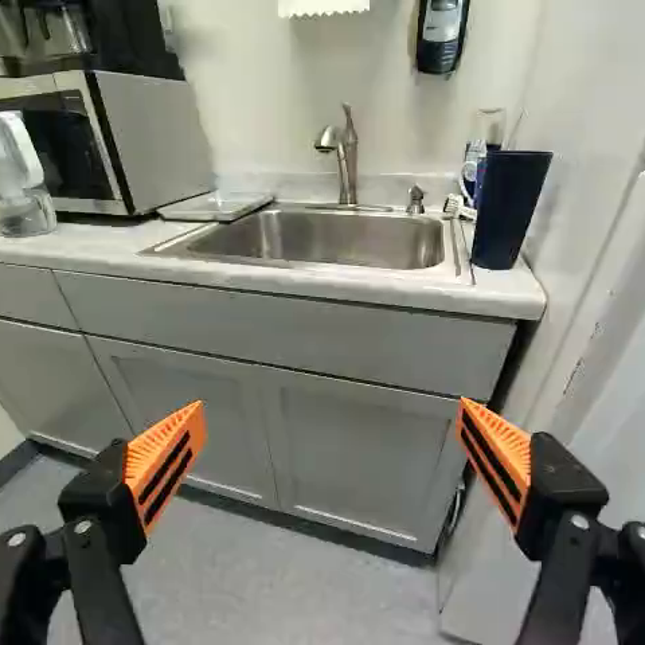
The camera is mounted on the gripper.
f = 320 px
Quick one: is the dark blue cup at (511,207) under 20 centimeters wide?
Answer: Yes
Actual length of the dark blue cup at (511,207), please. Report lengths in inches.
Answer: 7 inches
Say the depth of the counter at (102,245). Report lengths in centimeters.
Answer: 70 centimeters
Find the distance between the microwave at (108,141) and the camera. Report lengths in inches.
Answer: 28 inches
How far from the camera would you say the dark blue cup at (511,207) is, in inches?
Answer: 19 inches
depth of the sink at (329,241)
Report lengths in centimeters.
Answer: 94 centimeters
